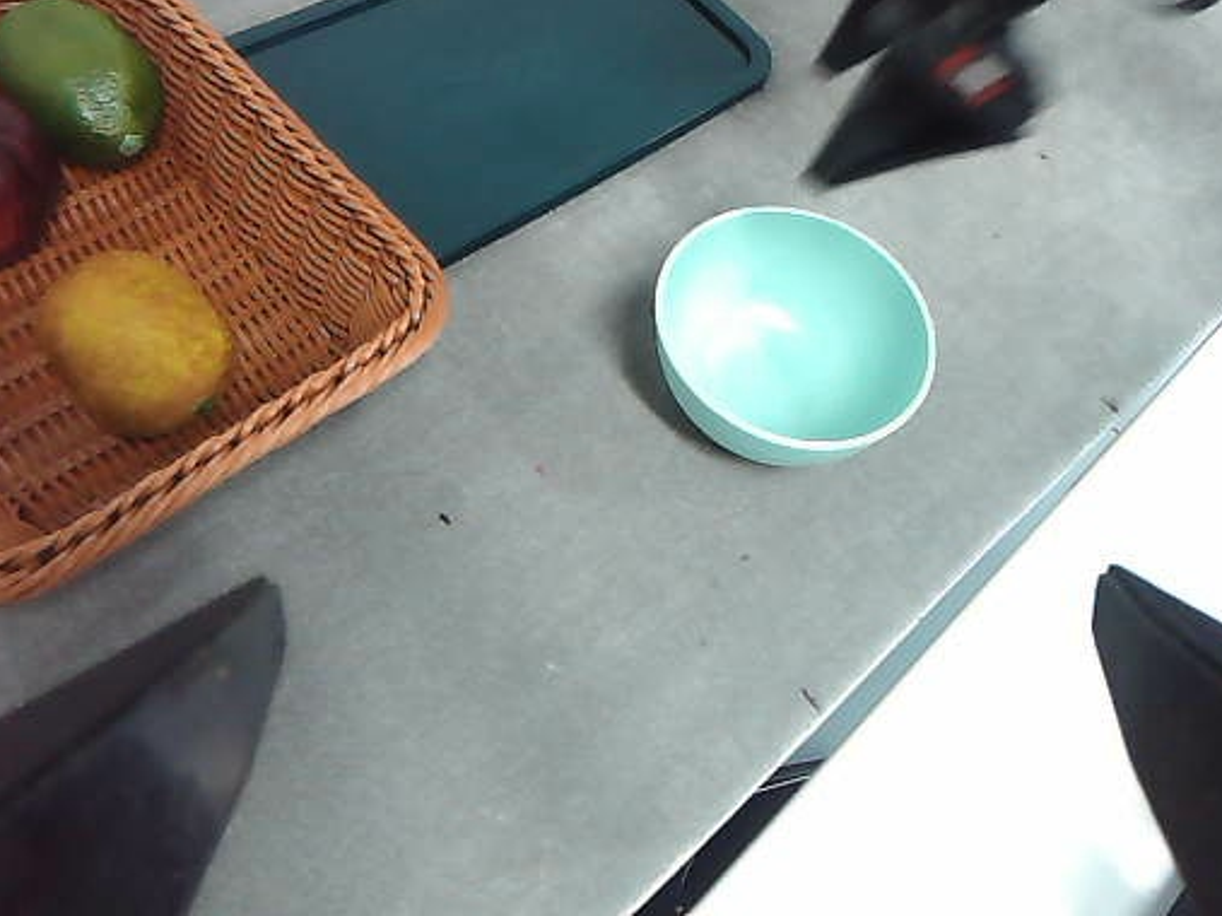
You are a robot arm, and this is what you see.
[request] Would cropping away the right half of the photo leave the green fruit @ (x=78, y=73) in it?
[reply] yes
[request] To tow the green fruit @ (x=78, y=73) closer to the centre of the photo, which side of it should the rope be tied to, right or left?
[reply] right
